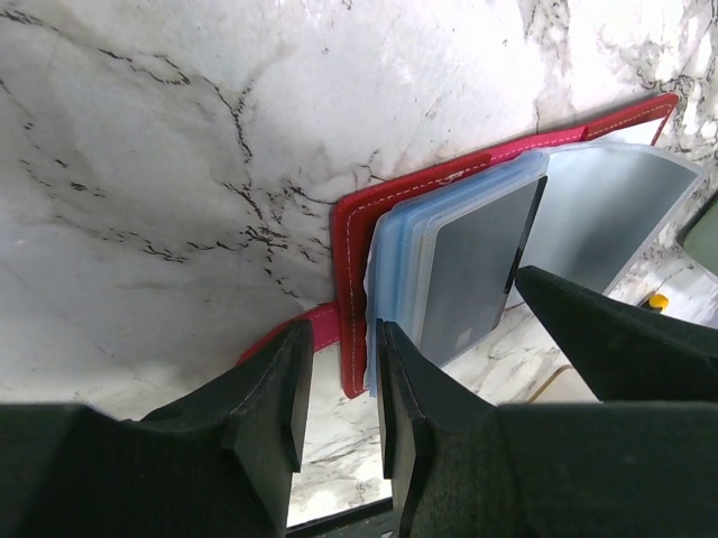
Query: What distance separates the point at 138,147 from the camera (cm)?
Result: 8.9 cm
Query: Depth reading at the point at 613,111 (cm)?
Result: 17.4 cm
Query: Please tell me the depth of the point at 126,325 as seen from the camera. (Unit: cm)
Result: 11.4 cm
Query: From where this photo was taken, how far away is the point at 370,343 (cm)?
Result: 16.6 cm
